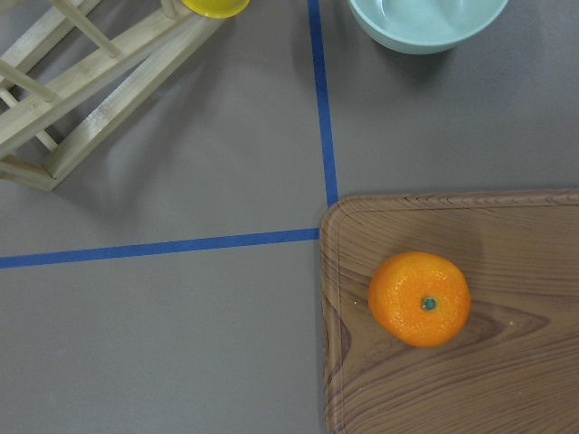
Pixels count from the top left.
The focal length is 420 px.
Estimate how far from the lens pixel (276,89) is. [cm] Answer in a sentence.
It's roughly 37.7 cm from the lens.

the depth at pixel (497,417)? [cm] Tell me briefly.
33.3 cm from the camera.

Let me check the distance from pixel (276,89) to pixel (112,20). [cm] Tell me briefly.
Somewhere around 16.9 cm.

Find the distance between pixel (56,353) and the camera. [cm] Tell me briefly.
About 36.9 cm.

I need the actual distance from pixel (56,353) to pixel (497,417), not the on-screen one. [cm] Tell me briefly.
approx 37.4 cm

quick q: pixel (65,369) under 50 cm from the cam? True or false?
true

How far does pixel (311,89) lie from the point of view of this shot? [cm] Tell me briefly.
Close to 37.6 cm.

